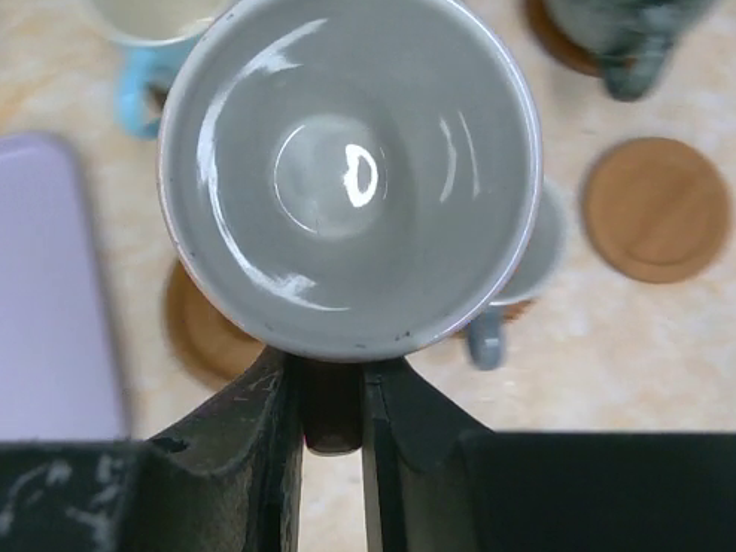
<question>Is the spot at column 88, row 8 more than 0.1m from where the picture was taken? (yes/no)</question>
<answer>Yes.</answer>
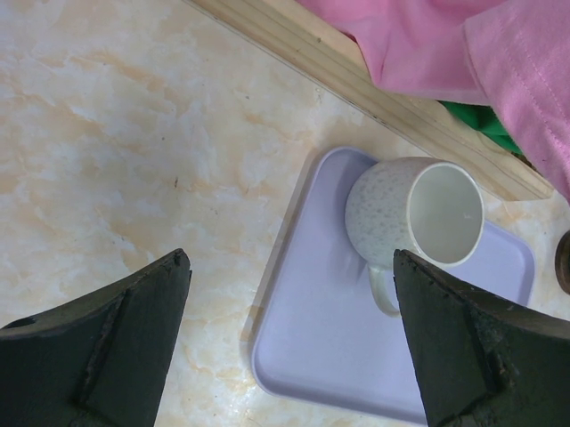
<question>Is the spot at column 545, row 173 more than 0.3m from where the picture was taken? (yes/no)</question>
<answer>No.</answer>
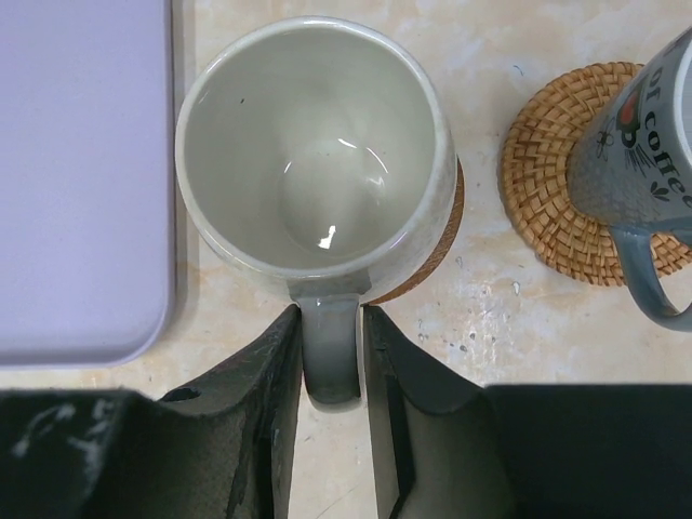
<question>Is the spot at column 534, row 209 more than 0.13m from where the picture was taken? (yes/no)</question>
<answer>Yes.</answer>
